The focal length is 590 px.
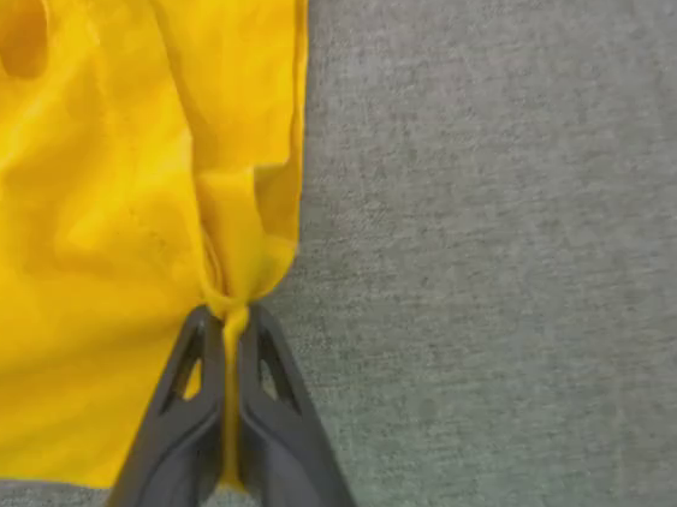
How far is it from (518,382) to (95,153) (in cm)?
9.9

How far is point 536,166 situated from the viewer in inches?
5.55

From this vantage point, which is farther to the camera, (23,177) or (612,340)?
(612,340)

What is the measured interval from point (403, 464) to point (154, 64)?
98 mm

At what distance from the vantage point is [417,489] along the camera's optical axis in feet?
0.41

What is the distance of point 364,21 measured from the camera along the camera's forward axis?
0.471 ft

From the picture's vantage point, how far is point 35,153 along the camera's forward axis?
10.9 centimetres

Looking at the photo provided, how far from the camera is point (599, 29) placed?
0.501 ft

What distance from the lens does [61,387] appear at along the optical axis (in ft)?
0.36

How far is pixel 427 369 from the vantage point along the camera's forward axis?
12.9cm

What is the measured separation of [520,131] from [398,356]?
5.8 centimetres

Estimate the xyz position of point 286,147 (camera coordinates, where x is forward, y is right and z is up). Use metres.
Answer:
(0.128, -0.011, 0.023)

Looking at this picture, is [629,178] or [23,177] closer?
[23,177]

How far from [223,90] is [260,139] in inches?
0.57

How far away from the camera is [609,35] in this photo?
0.500 ft

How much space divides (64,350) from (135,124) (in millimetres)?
47

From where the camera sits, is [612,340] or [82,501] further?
[612,340]

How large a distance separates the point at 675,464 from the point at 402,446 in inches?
2.21

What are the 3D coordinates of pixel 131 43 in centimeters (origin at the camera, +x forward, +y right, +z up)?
(12.0, -4.4, 4.5)

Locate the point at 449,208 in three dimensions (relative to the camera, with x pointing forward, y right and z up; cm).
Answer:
(13.6, 2.3, 1.0)

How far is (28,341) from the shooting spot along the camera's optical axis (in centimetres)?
10.3
